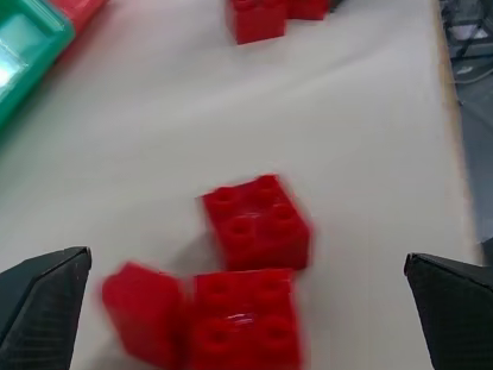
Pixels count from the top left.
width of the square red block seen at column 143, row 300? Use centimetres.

2 centimeters

